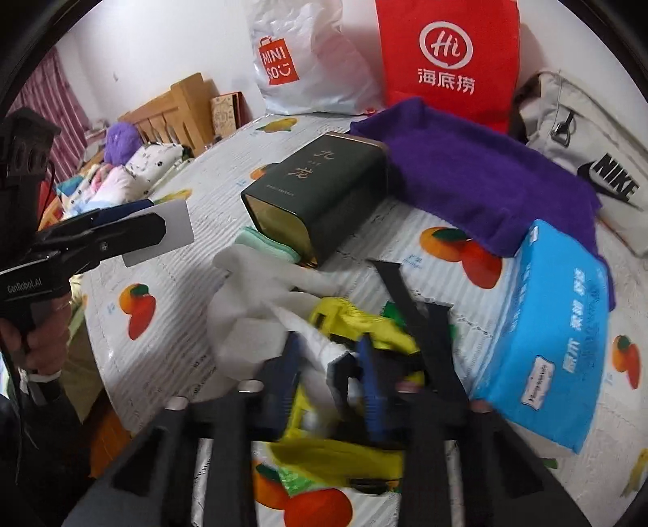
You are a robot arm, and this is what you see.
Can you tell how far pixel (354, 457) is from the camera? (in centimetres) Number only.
8.0

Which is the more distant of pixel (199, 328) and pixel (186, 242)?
pixel (199, 328)

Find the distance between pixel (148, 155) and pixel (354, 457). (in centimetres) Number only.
159.2

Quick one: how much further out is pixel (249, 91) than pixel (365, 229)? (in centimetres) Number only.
39.1

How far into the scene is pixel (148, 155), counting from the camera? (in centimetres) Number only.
101.7

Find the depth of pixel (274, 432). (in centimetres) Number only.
6.5

